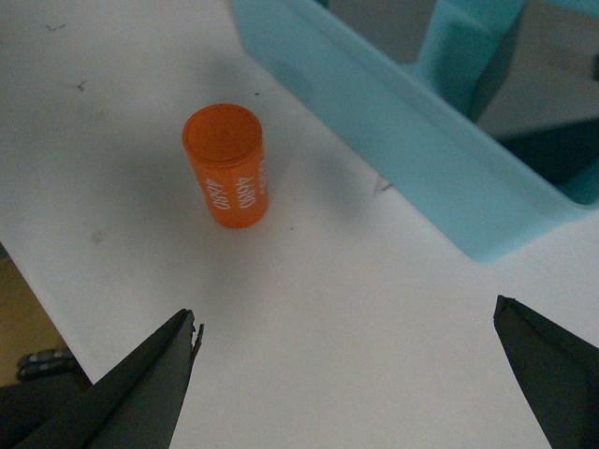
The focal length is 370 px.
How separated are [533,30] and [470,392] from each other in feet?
0.839

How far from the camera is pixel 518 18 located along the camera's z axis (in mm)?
285

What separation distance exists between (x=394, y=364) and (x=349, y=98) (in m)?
0.185

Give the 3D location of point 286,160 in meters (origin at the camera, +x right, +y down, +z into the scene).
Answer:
(-0.011, -0.056, 0.305)

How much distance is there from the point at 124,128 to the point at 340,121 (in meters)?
0.178

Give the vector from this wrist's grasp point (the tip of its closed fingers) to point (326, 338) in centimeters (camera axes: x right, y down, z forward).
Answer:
(0.9, 5.0, 14.5)

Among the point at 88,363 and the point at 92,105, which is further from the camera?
the point at 92,105

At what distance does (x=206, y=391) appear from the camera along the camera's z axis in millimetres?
227

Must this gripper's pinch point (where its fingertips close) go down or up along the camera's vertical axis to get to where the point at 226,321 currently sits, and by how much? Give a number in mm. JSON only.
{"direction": "down", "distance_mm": 39}

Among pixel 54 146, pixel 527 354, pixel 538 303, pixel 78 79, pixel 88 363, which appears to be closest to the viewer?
pixel 527 354

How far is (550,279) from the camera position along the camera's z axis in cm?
27.1

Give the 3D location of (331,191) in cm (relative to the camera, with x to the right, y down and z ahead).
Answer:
(2.5, -3.0, 29.4)

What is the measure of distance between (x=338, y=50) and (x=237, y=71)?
0.449ft

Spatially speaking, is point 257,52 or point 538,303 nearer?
point 538,303

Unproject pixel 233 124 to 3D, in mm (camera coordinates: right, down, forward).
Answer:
(-38, -60, 215)

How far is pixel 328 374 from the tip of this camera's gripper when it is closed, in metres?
0.153

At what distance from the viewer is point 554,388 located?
0.081m

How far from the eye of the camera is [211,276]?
0.258 meters

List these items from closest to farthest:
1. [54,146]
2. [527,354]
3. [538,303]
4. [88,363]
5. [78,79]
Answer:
[527,354], [88,363], [538,303], [54,146], [78,79]

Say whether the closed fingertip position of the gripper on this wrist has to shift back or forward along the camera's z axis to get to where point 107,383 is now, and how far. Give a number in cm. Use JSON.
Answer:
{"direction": "back", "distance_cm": 2.8}

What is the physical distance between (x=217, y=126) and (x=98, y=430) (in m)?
0.178

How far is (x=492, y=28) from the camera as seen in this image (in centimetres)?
37.8

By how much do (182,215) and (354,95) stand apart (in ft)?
0.494

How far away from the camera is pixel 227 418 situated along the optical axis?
22.2 cm

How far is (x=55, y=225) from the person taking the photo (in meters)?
0.267

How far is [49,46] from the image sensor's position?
348mm

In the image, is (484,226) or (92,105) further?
(92,105)
